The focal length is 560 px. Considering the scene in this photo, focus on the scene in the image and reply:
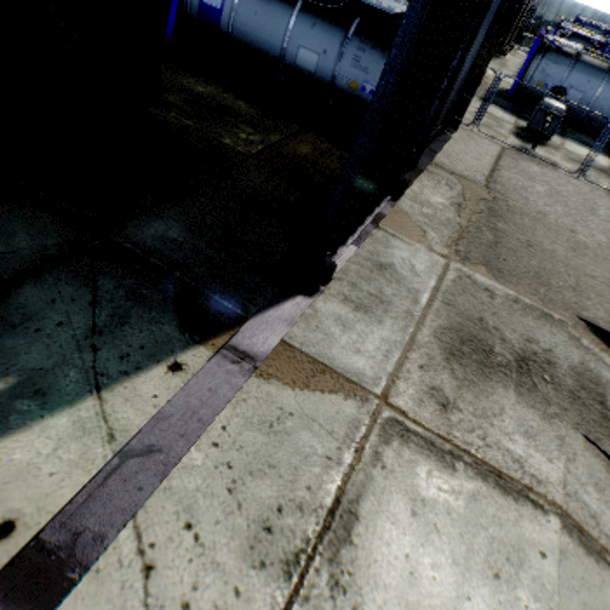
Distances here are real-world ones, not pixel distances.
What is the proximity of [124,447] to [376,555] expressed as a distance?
2530 millimetres

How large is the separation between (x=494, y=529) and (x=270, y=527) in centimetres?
242

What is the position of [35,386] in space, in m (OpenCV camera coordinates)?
(-2.64, 0.77, 5.59)

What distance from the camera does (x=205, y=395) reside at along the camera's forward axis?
240 inches

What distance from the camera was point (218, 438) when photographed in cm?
582

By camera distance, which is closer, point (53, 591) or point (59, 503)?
point (53, 591)

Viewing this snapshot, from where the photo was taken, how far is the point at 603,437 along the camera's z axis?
26.2 feet

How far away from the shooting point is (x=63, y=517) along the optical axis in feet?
15.6

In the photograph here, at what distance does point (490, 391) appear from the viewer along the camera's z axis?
7.72 m

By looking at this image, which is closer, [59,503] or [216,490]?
[59,503]

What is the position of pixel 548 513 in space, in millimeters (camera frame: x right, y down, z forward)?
(2683, 2253, 6465)

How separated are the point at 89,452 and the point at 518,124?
21.2m

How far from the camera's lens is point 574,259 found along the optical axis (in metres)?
11.9

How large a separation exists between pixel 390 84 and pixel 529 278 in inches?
228

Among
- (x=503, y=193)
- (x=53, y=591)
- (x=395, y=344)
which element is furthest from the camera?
(x=503, y=193)

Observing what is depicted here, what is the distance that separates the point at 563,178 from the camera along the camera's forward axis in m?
16.1

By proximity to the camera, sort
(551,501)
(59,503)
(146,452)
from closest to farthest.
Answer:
(59,503) < (146,452) < (551,501)

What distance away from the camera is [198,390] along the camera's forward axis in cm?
613

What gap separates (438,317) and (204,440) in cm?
438

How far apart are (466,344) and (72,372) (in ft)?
17.7

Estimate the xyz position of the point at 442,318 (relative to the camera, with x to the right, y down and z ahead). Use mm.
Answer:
(2119, 177, 8657)

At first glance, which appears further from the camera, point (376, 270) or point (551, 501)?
point (376, 270)

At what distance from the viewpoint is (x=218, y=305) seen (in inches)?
287
